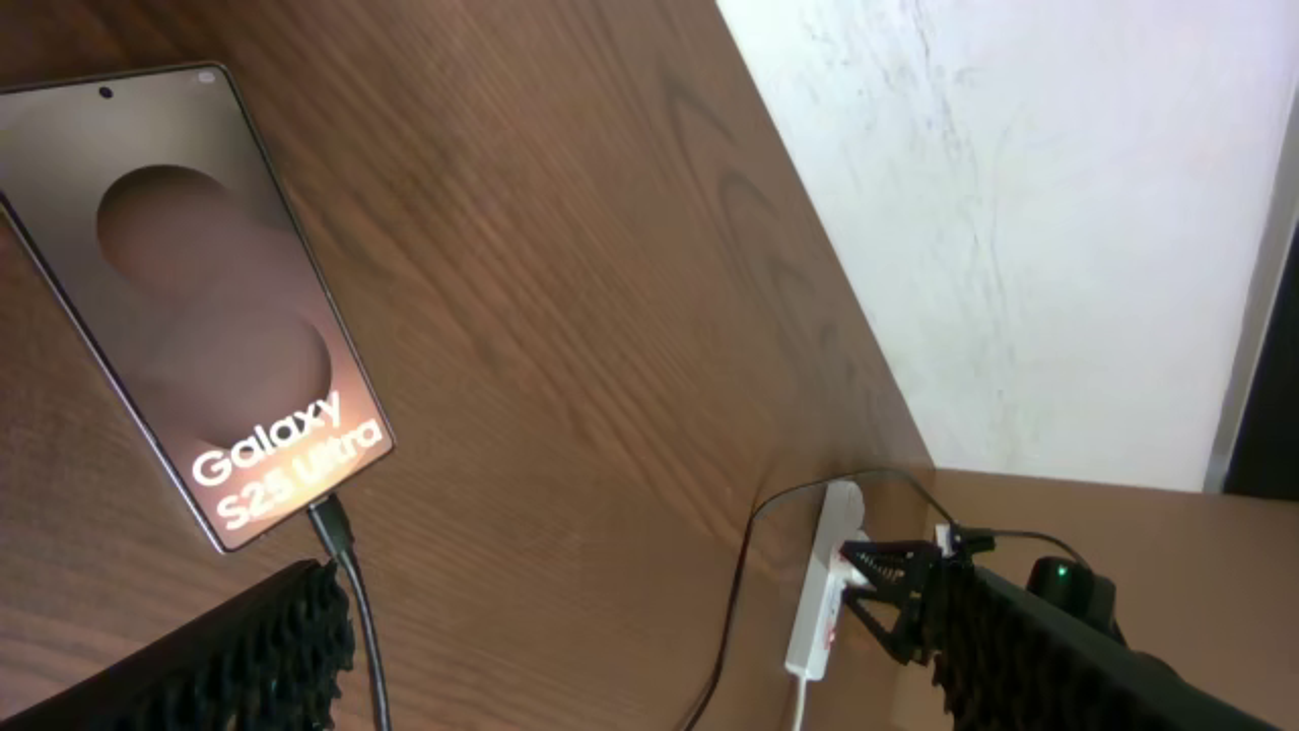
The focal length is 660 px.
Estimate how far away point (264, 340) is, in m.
0.25
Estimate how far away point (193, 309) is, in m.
0.23
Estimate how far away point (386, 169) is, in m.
0.29
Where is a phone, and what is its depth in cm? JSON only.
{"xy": [147, 204], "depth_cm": 21.5}
